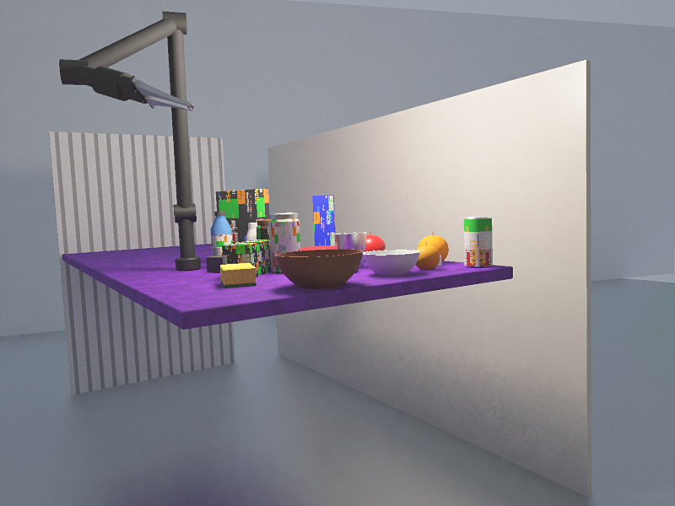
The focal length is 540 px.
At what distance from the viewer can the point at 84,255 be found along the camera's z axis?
2280mm

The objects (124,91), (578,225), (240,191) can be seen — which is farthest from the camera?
(240,191)

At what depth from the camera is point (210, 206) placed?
2.831 metres

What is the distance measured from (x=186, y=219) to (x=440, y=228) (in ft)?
2.866

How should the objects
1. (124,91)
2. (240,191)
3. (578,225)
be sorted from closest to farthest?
(124,91) < (578,225) < (240,191)

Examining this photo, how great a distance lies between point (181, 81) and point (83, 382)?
1742mm

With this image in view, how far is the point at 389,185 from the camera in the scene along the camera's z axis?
6.919 feet

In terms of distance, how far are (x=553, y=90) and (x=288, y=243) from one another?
0.838 metres

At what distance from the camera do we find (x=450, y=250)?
6.066ft

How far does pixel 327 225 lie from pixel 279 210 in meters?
1.198

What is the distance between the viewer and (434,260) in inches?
49.37

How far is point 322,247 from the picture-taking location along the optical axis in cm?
158.1

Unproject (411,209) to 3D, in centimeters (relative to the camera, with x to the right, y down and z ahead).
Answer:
(27.6, -16.3, 200.9)

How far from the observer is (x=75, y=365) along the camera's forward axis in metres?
2.519

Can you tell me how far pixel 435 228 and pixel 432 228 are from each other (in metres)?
0.018

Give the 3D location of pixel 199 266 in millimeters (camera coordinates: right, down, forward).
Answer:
(-388, 37, 1512)

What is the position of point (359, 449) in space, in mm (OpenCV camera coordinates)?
(76, 669, 1822)

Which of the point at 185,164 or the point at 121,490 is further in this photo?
the point at 121,490

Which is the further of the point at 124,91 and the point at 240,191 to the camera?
the point at 240,191

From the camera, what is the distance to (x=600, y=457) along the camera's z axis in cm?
169.8

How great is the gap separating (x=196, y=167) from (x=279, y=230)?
1.633 meters

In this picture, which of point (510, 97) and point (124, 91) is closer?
point (124, 91)

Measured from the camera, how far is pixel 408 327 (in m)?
2.076
